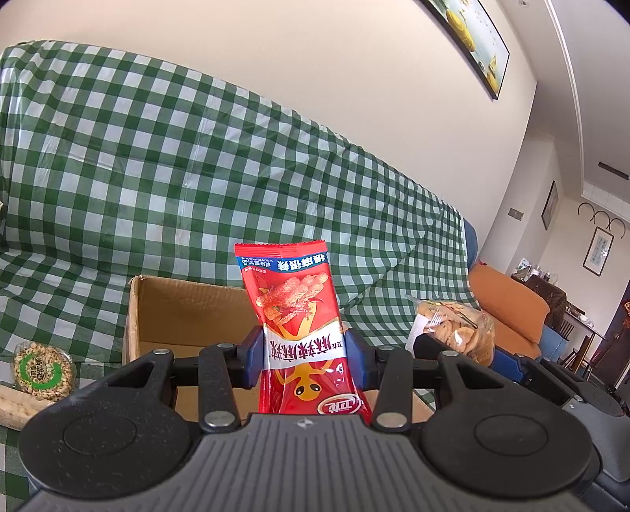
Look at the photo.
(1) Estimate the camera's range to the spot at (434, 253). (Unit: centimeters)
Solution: around 110.3 cm
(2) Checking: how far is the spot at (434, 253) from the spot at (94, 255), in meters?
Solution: around 1.123 m
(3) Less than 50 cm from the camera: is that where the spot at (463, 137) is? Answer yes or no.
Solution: no
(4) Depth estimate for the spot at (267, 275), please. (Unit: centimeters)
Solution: around 17.5 cm
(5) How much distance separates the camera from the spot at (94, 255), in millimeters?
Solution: around 431 mm
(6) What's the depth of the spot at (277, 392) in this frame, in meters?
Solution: around 0.131 m
